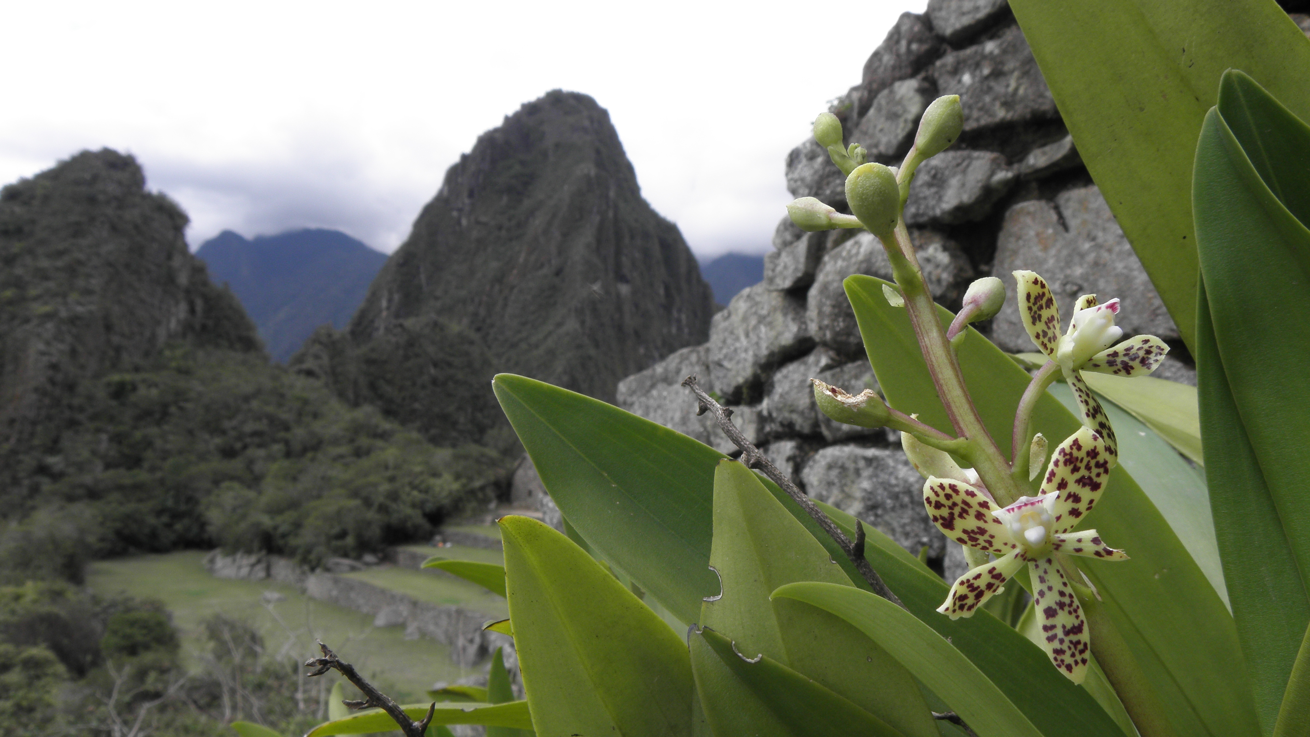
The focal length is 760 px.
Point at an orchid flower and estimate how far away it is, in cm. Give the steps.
Pixel: (1031, 543)
Endpoints: (1057, 449), (1070, 680)
Size in the image = sqrt((1070 - 1057)**2 + (680 - 449)**2) = 231 px
Physical size ~ 4.2 cm
Depth = focal length * physical size / size in the image = 760 * 4.2 / 231 = 13.8 cm
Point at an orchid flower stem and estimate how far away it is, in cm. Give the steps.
Pixel: (948, 371)
Endpoints: (896, 225), (1004, 503)
Size in the image = sqrt((1004 - 896)**2 + (503 - 225)**2) = 298 px
Physical size ~ 5.8 cm
Depth = focal length * physical size / size in the image = 760 * 5.8 / 298 = 14.8 cm
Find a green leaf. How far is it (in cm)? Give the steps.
Pixel: (621, 487)
Endpoints: (511, 374), (715, 589)
Size in the image = sqrt((715 - 511)**2 + (589 - 374)**2) = 296 px
Physical size ~ 6.5 cm
Depth = focal length * physical size / size in the image = 760 * 6.5 / 296 = 16.7 cm
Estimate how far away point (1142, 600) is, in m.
0.18
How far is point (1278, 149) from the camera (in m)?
0.15
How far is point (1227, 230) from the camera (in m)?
0.14
